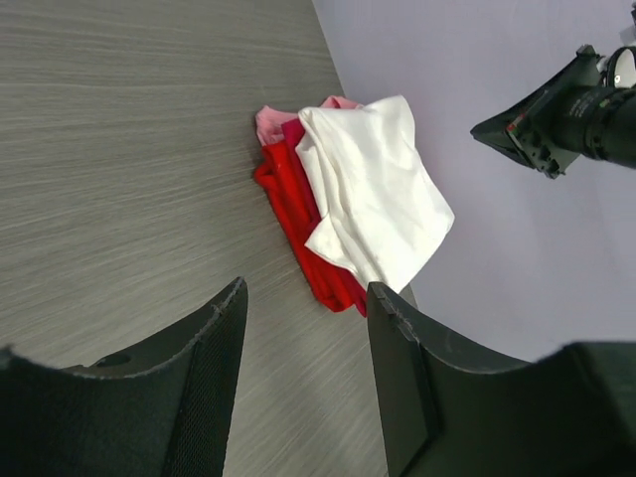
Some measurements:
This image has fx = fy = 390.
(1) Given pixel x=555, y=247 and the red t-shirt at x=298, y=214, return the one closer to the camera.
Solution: The red t-shirt at x=298, y=214.
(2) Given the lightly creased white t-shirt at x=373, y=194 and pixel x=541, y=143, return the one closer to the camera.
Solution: Pixel x=541, y=143.
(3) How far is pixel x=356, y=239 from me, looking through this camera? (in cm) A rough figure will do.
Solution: ~41 centimeters.
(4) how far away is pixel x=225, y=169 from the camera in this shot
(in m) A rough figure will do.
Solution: ~0.40 meters.
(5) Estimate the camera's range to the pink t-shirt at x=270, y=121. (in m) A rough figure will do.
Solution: ~0.45 meters.
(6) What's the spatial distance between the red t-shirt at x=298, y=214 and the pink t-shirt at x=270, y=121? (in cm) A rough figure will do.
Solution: ~12 centimeters.
